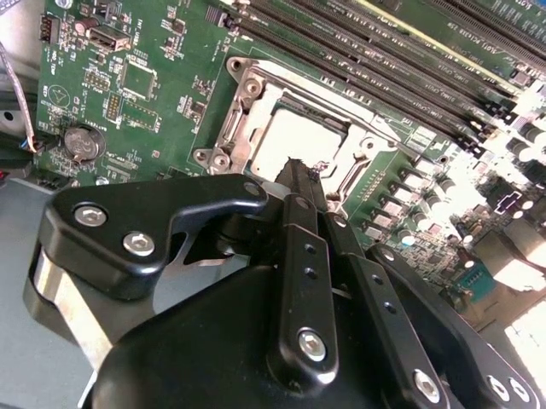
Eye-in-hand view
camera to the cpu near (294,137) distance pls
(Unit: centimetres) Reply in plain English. Roughly 18.2 centimeters.
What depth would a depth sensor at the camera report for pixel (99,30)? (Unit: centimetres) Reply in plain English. Around 15.5 centimeters.
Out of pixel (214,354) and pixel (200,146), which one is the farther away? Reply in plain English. Pixel (200,146) is further away.
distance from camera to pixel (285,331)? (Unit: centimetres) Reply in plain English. 6.3 centimeters from the camera.
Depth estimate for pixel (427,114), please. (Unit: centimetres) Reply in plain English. Depth: 17.6 centimeters.
